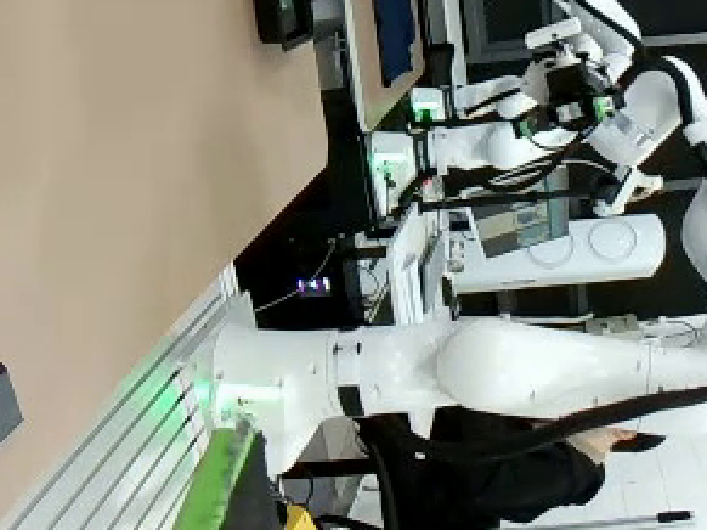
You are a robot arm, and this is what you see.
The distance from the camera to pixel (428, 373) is 106 cm.
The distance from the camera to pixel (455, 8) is 439 cm.
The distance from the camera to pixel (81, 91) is 56 cm.
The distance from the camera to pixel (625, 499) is 414 cm.
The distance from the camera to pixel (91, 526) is 79 cm.
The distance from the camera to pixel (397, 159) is 217 cm.
